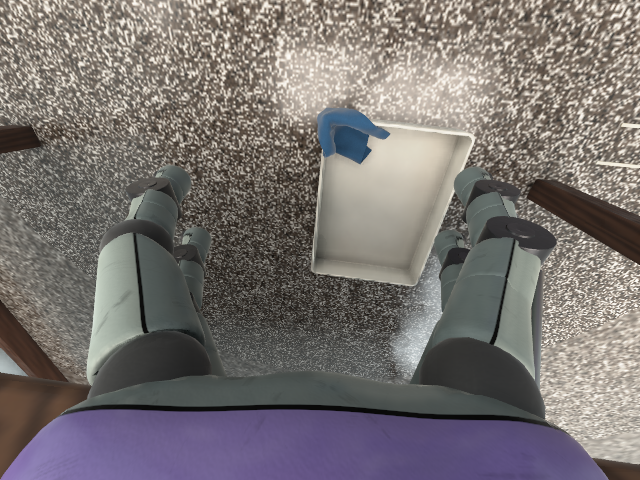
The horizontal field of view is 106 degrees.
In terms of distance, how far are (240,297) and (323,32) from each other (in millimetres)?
943

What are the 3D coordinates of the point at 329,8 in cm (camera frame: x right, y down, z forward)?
(2.1, -51.9, 54.8)

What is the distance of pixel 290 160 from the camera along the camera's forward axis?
0.73m

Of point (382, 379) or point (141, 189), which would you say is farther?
point (382, 379)

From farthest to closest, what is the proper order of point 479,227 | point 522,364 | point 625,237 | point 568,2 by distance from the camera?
point 568,2 → point 625,237 → point 479,227 → point 522,364

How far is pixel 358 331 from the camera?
109.4cm

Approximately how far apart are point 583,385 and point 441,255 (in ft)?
5.53

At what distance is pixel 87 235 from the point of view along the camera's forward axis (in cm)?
95.2

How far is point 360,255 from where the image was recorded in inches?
34.37

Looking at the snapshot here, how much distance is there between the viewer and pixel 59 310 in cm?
121.8

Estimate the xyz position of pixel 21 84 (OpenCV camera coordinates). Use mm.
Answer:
(-842, -439, 690)

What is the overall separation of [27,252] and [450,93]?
1.67 m

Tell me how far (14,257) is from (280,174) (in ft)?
4.14

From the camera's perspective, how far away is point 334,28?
56.5cm

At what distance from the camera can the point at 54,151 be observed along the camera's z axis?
30.90 inches

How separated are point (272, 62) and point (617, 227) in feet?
2.72

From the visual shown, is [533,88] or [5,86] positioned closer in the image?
[533,88]

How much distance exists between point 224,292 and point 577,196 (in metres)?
1.16

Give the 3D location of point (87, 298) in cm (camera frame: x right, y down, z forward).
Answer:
(-109.4, 27.5, 115.0)

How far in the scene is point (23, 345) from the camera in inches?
52.54

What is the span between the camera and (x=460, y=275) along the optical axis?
0.07 metres

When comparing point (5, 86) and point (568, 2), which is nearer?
point (568, 2)

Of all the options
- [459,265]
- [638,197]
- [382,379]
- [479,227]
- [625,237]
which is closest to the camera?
[479,227]
